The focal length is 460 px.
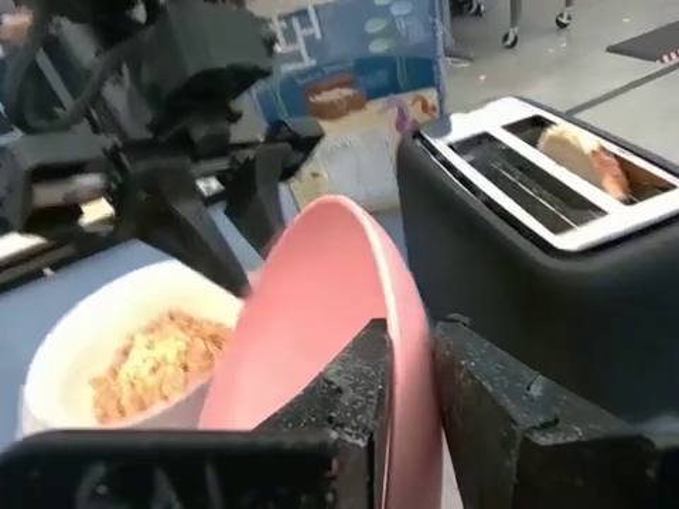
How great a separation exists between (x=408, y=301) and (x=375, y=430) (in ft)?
0.151

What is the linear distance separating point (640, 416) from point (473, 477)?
0.927ft

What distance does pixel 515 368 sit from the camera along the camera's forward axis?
0.075 m

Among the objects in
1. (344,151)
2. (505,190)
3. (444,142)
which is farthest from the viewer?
(344,151)

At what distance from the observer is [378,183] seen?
1.886ft

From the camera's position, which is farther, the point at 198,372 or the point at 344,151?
the point at 344,151

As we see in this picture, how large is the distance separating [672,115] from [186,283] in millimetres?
2470

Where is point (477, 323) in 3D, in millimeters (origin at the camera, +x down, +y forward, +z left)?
(49, 324, -99)

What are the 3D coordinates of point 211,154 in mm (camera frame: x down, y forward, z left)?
(-58, 270, 74)

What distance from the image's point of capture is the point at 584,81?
2.554 metres

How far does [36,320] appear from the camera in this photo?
57.9 cm

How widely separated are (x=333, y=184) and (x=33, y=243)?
0.467 meters

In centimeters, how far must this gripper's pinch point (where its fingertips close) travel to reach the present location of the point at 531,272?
15.1

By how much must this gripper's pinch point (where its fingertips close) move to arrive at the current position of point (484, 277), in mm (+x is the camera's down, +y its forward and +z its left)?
(-4, 179, -76)

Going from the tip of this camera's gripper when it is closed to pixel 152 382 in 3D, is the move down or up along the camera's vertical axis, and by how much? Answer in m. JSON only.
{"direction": "down", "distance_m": 0.087}

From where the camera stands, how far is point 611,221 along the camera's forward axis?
0.742 feet

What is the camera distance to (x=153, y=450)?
3.5cm

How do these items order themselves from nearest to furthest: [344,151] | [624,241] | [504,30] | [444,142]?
1. [624,241]
2. [444,142]
3. [344,151]
4. [504,30]

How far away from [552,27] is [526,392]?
4.010 m

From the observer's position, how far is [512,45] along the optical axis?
10.635 feet

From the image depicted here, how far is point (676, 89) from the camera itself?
2246 millimetres

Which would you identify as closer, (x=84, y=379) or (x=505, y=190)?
(x=505, y=190)

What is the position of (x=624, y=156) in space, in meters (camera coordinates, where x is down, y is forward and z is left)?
(-0.061, 0.273, -0.177)

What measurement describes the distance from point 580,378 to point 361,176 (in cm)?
37.3

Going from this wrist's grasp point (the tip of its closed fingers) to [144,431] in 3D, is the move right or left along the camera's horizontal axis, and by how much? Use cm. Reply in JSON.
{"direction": "left", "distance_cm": 3.2}

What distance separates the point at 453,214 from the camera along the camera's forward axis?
30.5 cm

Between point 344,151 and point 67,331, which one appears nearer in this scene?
point 67,331
